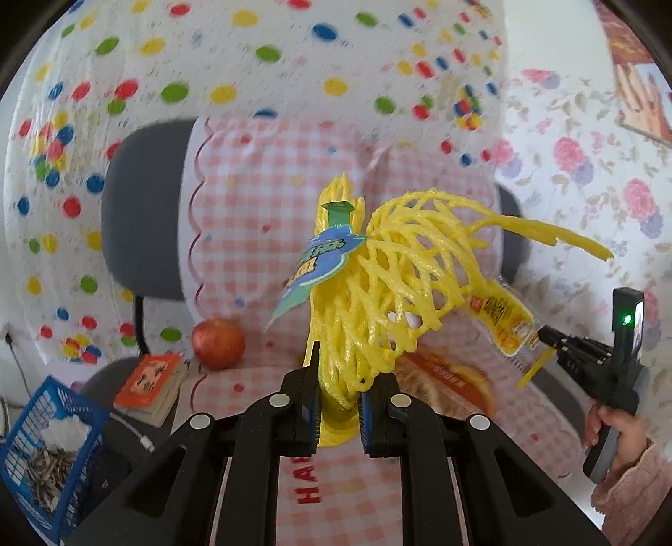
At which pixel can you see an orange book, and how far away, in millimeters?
(151,376), 255 millimeters

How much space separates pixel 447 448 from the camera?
2.46 inches

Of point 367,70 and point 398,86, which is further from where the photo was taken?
point 398,86

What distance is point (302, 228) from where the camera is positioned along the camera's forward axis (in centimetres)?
33.3

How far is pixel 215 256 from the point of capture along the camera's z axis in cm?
32.1

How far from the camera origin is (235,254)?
326 mm

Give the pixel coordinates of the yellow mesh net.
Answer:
(378,303)

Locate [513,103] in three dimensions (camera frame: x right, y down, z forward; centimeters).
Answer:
(58.5, -60.9, 54.9)

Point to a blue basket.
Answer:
(25, 432)

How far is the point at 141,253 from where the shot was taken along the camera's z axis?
288 mm

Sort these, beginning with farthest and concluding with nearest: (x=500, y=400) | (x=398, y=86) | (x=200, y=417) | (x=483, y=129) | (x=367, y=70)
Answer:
(x=483, y=129)
(x=398, y=86)
(x=367, y=70)
(x=500, y=400)
(x=200, y=417)

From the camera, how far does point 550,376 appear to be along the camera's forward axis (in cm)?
38.5

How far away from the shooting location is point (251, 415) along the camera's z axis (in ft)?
0.221

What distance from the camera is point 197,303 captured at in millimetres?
343

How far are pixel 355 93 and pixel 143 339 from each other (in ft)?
2.016

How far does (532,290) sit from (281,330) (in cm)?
70.9

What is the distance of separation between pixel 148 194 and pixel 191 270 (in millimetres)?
130

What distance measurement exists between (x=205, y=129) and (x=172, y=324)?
407 millimetres

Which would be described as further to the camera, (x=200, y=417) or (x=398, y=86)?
(x=398, y=86)

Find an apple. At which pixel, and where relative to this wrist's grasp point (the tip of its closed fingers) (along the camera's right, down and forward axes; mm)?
[219,342], offset (-162, 42, 190)

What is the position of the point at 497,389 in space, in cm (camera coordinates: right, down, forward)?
(27.8, 18.2, 36.5)
